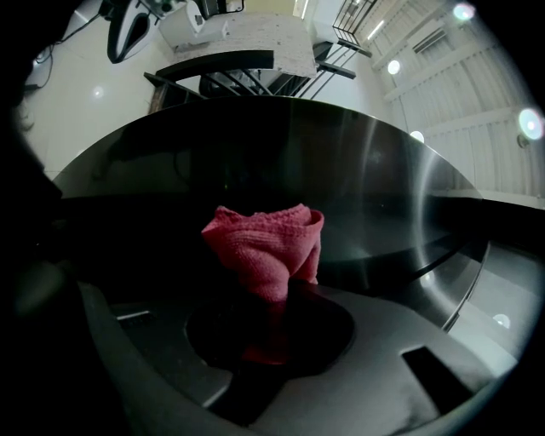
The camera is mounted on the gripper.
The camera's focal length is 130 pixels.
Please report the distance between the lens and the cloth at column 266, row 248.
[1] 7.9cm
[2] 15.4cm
1
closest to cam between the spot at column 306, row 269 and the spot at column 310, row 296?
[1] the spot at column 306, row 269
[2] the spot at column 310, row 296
2
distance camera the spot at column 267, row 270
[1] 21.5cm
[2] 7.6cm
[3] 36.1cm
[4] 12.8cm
2
